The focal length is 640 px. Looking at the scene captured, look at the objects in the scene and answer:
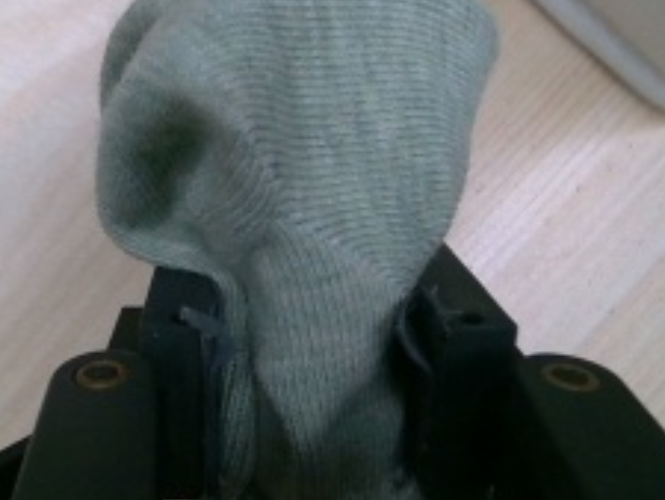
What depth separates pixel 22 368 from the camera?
144 mm

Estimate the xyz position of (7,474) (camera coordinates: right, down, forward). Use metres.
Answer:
(-0.035, 0.025, 0.066)

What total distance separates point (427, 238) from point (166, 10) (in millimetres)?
48

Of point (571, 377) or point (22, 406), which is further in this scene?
point (22, 406)

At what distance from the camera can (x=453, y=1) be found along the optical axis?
88 millimetres

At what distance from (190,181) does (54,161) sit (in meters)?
0.074

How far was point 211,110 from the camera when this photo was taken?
0.271ft

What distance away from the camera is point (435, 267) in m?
0.097

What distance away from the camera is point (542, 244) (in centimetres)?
16.9

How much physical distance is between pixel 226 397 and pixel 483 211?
98 mm

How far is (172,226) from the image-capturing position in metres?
0.092

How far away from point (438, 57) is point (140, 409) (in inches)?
2.33

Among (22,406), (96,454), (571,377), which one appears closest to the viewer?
(96,454)

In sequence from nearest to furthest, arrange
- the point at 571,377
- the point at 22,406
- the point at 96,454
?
1. the point at 96,454
2. the point at 571,377
3. the point at 22,406

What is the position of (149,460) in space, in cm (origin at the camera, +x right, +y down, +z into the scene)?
(-1.7, 2.0, 5.9)

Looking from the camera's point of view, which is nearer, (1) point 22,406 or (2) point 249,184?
(2) point 249,184

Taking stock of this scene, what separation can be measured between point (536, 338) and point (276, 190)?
0.348ft

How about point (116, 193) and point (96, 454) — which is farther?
point (116, 193)

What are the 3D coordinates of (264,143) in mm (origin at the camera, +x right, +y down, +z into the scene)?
(-9, -14, 84)

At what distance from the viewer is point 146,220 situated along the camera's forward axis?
0.301 ft

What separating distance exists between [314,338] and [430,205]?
0.025 meters

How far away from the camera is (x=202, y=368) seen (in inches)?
3.16

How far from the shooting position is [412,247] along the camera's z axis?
0.092 m
